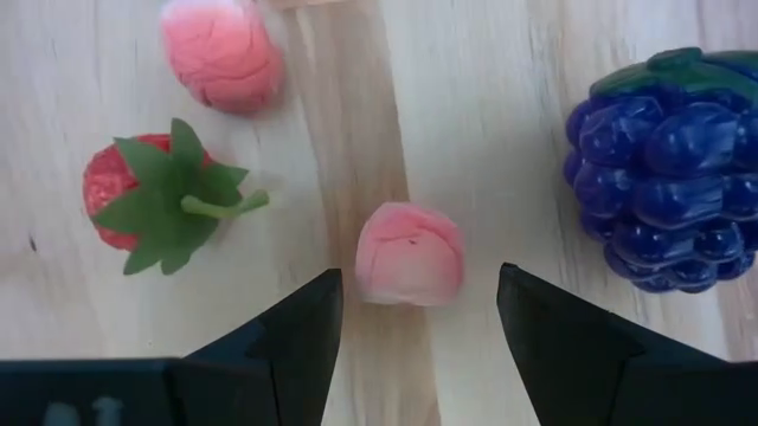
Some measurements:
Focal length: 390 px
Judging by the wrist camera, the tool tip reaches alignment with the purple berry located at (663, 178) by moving up.
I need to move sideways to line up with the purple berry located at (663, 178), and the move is 4.9 centimetres right.
